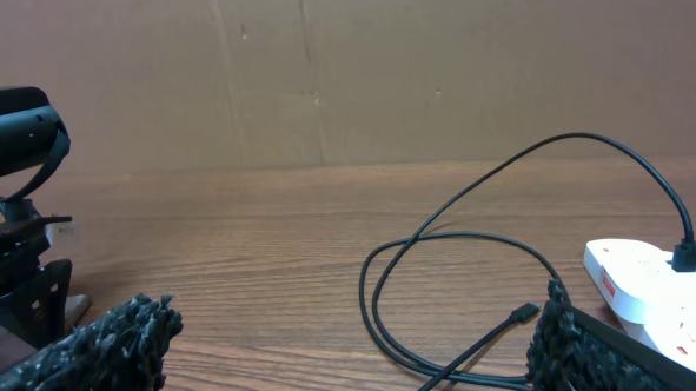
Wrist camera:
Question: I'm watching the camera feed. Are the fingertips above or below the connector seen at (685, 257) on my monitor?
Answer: below

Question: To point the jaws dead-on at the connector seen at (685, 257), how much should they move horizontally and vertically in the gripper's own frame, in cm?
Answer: 22.8 right, then 8.8 down

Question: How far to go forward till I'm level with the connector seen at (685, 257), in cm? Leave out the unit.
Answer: 14.5

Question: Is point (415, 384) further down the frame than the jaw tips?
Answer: yes

